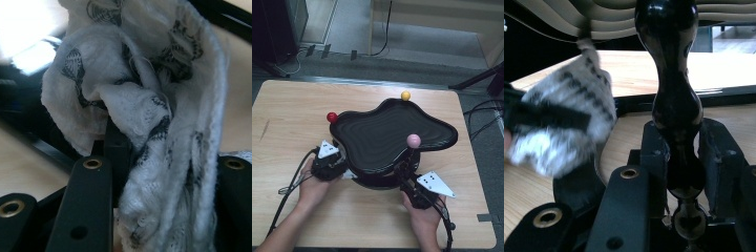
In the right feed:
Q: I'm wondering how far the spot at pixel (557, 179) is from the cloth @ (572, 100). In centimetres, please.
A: 7.2
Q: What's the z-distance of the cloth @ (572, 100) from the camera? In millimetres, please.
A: 222
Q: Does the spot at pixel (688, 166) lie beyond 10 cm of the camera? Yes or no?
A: No.
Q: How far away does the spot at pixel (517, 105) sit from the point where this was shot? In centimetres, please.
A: 19.7
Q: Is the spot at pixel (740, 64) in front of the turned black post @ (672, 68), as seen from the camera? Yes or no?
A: No.
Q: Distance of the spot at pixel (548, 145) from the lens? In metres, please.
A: 0.213
